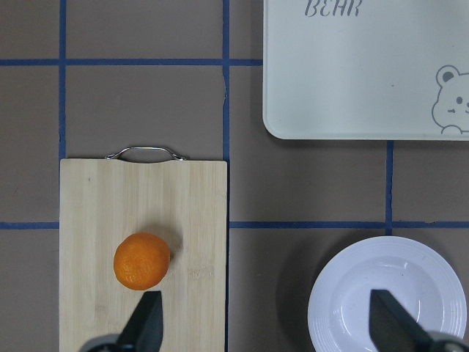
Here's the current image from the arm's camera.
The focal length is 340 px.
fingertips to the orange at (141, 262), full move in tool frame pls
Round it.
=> Move the gripper 5in left, 3in down and 10in forward.
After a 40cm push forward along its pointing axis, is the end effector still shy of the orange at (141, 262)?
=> no
